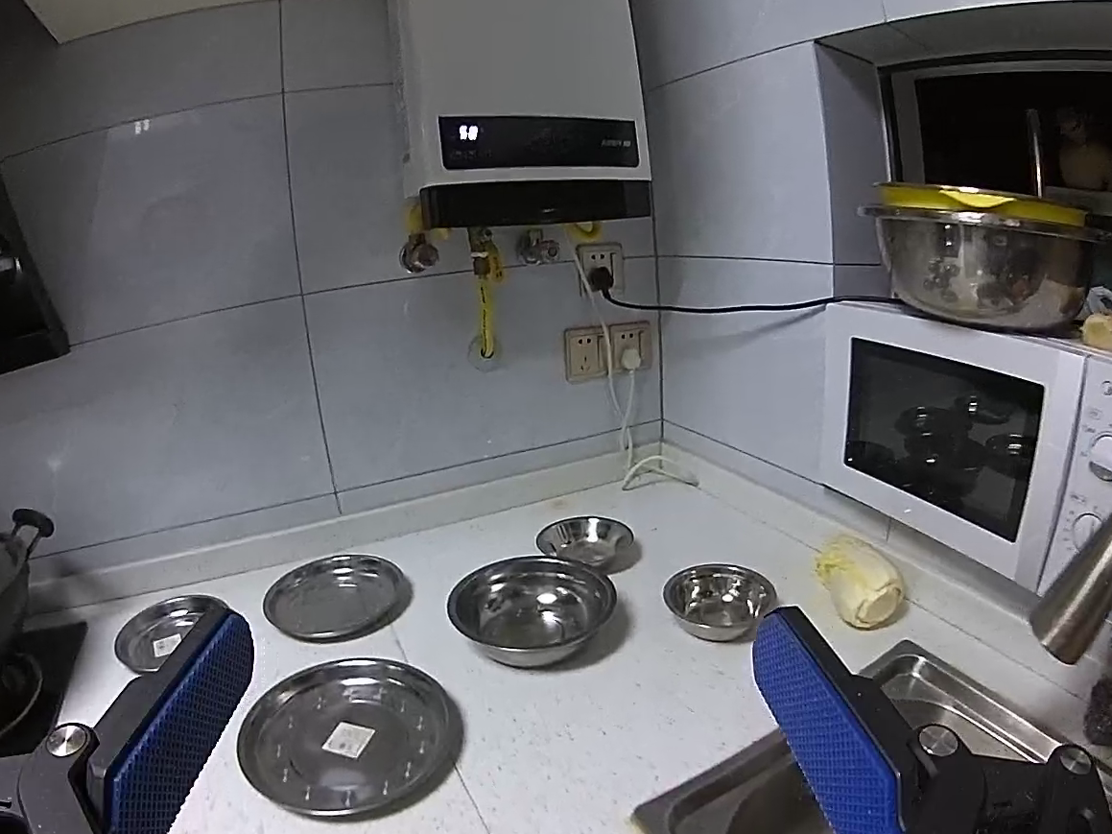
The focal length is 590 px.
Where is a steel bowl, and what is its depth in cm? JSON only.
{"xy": [530, 612], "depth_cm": 73.4}
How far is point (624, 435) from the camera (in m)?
1.137
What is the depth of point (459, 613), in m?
0.688
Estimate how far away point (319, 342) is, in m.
0.867
